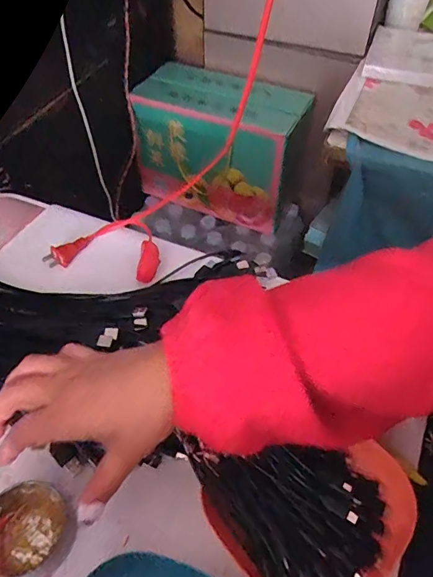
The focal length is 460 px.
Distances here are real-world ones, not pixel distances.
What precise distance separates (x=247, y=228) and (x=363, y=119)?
36.1 centimetres

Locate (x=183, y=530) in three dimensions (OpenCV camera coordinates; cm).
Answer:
(-2.5, 18.3, 34.7)

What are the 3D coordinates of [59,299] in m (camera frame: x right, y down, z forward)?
(-0.166, 0.012, 0.484)

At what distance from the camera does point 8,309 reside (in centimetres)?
48.5

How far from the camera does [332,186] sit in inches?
36.78

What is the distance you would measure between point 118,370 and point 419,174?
1.694 ft

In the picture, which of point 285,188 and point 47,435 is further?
point 285,188

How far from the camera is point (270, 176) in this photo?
0.862m

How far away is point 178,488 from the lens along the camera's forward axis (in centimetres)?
36.4

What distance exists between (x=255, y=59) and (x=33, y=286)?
0.333 m

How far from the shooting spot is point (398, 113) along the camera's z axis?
693 millimetres

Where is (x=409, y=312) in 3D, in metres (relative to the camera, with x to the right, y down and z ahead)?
(0.118, 0.015, 0.280)

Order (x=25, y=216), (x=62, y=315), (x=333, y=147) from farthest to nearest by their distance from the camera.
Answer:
1. (x=333, y=147)
2. (x=25, y=216)
3. (x=62, y=315)

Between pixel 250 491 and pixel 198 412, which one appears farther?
pixel 250 491

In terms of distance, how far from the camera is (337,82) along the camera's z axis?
837 mm

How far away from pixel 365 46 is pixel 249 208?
35.3cm

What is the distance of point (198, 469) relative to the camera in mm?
346

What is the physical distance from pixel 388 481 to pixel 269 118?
66.9cm

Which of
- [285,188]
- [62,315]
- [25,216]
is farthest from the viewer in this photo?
[285,188]

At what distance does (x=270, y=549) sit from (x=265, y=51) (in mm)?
839

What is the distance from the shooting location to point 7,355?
428 mm

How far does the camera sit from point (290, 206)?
3.282 ft

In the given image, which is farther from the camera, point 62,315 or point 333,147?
point 333,147
